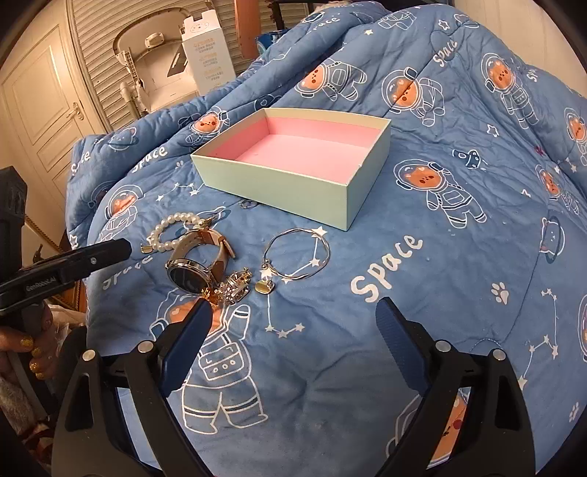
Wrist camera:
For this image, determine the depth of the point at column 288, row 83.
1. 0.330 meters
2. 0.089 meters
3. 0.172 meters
1
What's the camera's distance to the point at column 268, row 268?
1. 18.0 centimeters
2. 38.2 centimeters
1
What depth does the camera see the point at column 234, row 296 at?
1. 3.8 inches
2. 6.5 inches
2
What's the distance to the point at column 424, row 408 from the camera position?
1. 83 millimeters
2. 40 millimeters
2
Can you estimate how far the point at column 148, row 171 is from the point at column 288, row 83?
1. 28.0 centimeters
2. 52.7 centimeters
1
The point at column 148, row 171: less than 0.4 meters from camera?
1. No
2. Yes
2
